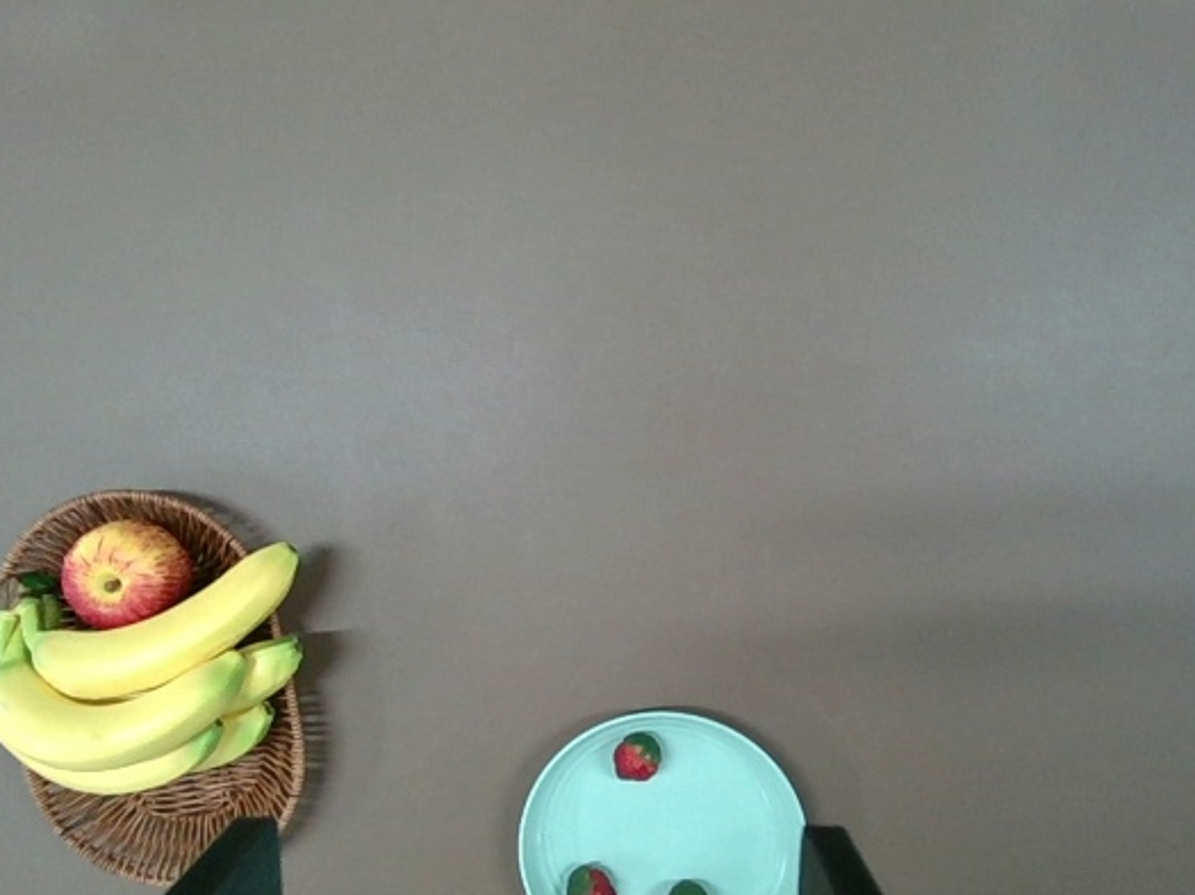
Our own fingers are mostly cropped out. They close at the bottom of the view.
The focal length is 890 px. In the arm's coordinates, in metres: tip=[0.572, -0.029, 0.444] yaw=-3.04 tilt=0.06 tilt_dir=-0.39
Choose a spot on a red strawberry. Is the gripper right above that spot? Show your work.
Red strawberry: pixel (638, 754)
Going straight down, the gripper lands at: (616, 593)
Error right in the picture ≈ 0.013 m
Error up in the picture ≈ -0.109 m
Picture right, in the arm's axes = (cos(yaw), sin(yaw)) = (cos(-3.04), sin(-3.04)) = (-0.995, -0.101)
Picture up, in the arm's axes = (-sin(yaw), cos(yaw)) = (0.101, -0.995)
Move = error right · picture right + error up · picture up = 0.013 · (-0.995, -0.101) + (-0.109) · (0.101, -0.995) = (-0.024, 0.107) m
Target = tip + move = (0.572, -0.029) + (-0.024, 0.107) = (0.548, 0.078) m
Distance to move = √((-0.024)² + 0.107²) = 0.110 m
Lined up (within 0.02 m)? 0.110 ≥ 0.02, so no
